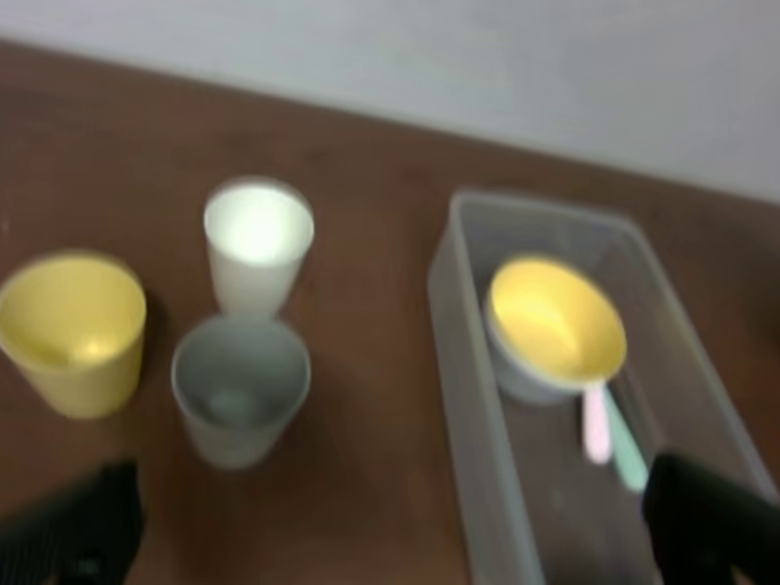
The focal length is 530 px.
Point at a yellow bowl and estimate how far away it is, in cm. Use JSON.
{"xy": [70, 307], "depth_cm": 33.0}
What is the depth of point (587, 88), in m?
0.620
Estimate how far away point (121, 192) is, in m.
0.460
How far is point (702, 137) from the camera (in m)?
0.685
